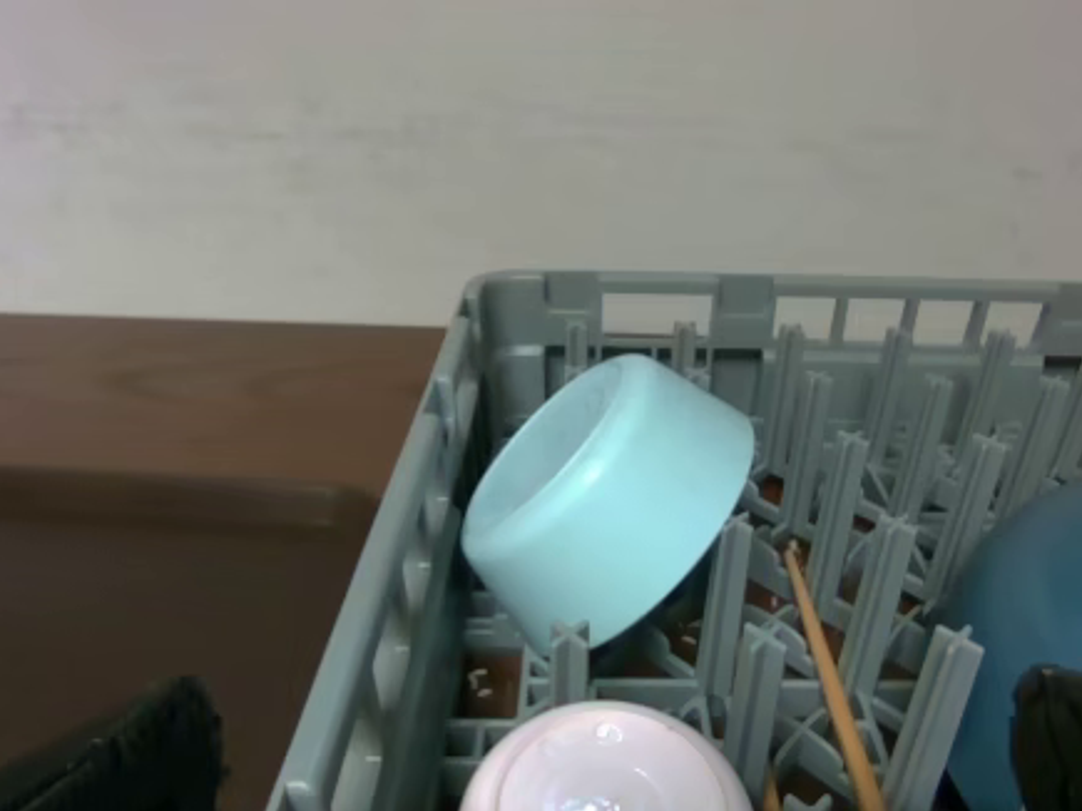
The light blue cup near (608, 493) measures 3.9 in across.
